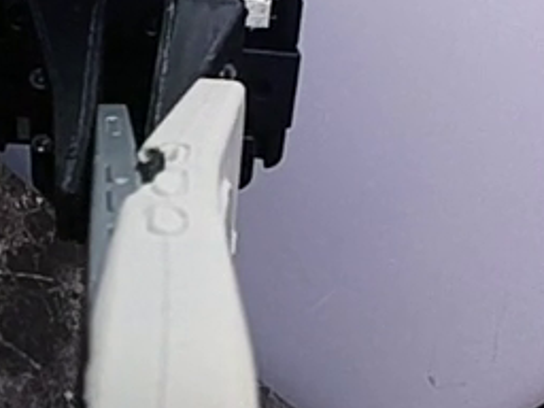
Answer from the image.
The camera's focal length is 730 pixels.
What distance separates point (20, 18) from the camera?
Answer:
About 20.2 cm.
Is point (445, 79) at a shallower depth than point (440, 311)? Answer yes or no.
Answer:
Yes.
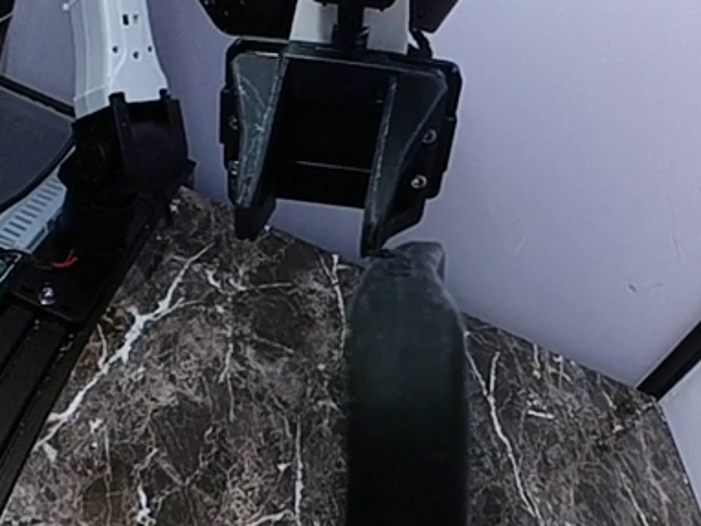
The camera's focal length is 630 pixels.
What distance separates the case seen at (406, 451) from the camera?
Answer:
About 5.7 cm.
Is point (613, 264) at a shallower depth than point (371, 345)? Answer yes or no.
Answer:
No.
